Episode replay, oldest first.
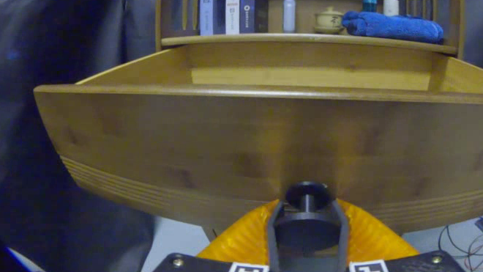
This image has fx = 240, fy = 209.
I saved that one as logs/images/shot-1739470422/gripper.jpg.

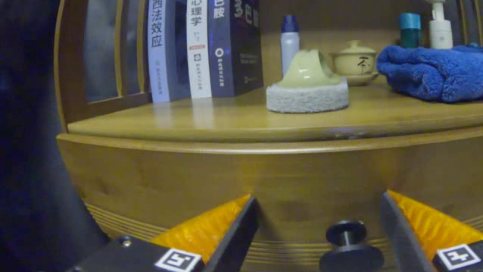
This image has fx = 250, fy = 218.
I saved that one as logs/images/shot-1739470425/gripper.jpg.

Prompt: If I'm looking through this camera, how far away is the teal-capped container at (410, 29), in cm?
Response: 31.2cm or so.

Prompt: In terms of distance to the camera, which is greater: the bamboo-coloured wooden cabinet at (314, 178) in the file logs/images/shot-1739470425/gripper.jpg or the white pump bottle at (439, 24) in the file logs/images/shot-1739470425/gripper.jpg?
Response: The white pump bottle is further.

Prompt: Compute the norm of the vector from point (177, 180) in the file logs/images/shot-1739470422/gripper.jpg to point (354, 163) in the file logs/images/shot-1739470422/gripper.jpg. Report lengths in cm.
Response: Roughly 12.3cm in a straight line.

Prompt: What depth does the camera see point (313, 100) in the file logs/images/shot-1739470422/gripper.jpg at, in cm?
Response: About 11.4cm from the camera.

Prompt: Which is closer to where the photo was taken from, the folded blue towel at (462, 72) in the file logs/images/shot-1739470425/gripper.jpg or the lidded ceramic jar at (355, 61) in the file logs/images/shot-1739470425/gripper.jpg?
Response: The folded blue towel is the nearer one.

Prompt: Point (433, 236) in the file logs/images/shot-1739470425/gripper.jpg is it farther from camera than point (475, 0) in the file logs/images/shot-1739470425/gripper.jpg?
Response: no

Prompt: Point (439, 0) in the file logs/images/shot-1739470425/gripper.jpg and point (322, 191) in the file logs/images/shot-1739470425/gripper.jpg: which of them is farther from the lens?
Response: That would be point (439, 0) in the file logs/images/shot-1739470425/gripper.jpg.

